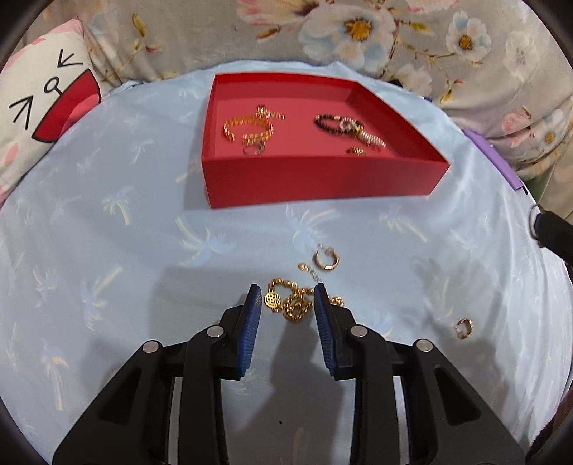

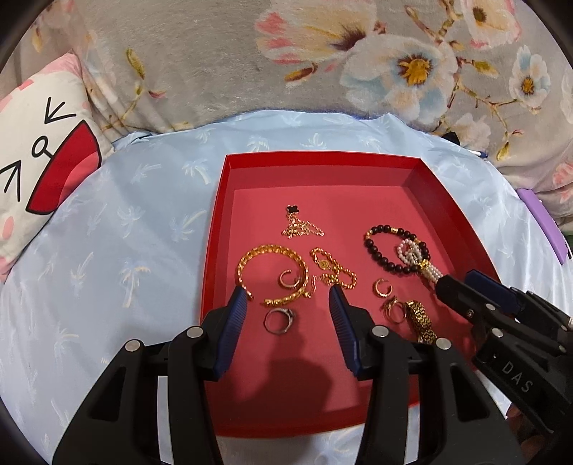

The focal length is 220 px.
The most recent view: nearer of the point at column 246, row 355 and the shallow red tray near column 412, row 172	point at column 246, row 355
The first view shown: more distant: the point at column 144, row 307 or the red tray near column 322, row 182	red tray near column 322, row 182
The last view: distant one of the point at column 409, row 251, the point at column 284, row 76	point at column 284, row 76
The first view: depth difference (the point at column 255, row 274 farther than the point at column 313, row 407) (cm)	5
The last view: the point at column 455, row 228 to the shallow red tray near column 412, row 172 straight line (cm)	10
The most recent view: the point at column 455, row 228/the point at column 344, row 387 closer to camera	point at column 344, row 387
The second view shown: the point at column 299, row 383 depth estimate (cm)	13
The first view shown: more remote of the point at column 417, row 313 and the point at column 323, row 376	point at column 417, row 313
